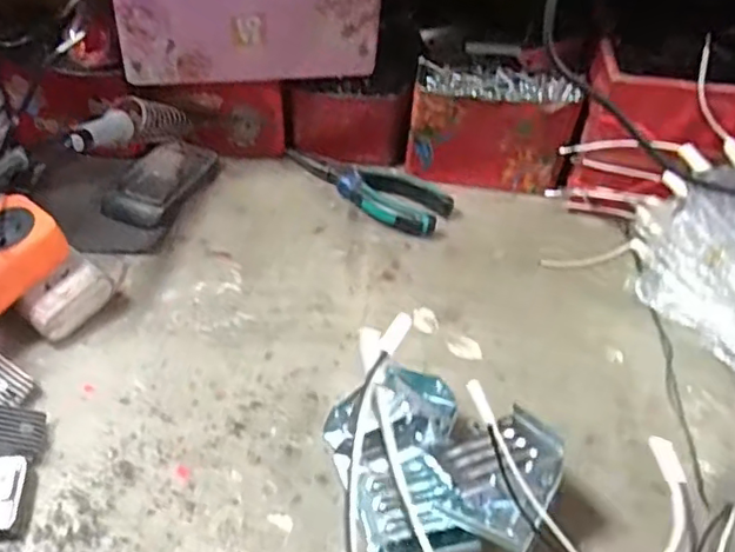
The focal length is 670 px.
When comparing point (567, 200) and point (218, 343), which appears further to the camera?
point (567, 200)

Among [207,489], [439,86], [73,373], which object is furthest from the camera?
[439,86]

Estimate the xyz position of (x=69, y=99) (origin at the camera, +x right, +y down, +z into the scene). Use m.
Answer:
(-0.279, -0.166, 0.600)

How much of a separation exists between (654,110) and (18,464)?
50.9 centimetres

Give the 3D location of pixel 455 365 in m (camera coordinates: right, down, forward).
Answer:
(0.057, 0.060, 0.465)

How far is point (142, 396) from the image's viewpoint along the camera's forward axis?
0.426m

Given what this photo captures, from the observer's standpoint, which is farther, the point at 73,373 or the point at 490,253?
the point at 490,253

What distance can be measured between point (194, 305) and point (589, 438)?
0.914ft

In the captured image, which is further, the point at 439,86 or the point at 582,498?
the point at 439,86

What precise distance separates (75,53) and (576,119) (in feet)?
1.352

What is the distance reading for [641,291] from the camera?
514 mm

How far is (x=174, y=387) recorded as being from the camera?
43.2 centimetres

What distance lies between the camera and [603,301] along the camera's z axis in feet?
1.680

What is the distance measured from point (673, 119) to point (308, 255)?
28.8cm

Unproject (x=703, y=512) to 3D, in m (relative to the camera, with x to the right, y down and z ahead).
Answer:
(0.175, 0.126, 0.385)

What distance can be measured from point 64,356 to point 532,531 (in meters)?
0.320

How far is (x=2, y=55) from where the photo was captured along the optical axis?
55.6cm

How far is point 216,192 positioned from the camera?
582mm

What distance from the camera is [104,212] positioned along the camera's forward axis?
55.8 centimetres

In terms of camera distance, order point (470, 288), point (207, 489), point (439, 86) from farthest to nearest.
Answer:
point (439, 86) → point (470, 288) → point (207, 489)

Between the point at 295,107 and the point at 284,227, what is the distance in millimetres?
110

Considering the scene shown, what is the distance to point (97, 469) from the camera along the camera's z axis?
0.387 meters

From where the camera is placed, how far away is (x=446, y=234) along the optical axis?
1.818 ft
